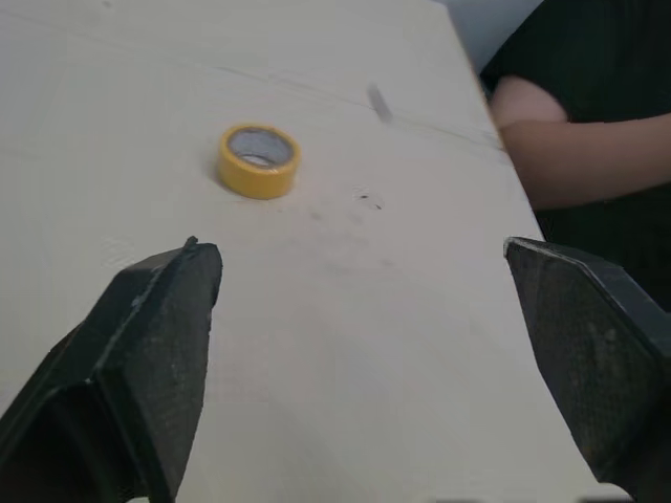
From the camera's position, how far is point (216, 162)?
25.1cm

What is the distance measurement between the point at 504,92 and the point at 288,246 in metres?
0.411

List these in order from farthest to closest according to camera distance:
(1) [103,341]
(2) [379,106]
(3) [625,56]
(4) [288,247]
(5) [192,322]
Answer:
(3) [625,56], (2) [379,106], (4) [288,247], (5) [192,322], (1) [103,341]

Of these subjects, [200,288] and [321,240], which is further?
[321,240]

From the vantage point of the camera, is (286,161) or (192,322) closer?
(192,322)

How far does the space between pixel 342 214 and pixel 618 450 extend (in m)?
0.206

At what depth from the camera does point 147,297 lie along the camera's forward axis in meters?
0.064

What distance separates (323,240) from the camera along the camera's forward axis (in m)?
0.238

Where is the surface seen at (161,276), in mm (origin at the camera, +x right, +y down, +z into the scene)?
(-30, 4, 70)

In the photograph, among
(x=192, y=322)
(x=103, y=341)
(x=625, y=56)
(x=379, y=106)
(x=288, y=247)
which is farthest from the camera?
(x=625, y=56)

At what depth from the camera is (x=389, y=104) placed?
0.377 metres

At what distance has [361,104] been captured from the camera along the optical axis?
359 mm

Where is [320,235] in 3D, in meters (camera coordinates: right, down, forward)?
(-0.009, -0.011, 0.240)

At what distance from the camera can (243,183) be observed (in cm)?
23.1

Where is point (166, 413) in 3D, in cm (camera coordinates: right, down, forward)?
(-2.7, 2.5, 6.4)

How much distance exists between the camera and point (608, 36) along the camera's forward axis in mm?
475

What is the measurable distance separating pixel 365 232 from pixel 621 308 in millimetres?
193

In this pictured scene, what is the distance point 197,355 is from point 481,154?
0.351 m

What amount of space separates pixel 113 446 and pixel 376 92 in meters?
0.379

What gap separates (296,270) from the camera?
8.50 inches

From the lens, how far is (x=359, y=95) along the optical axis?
0.368m

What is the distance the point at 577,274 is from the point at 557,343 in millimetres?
15
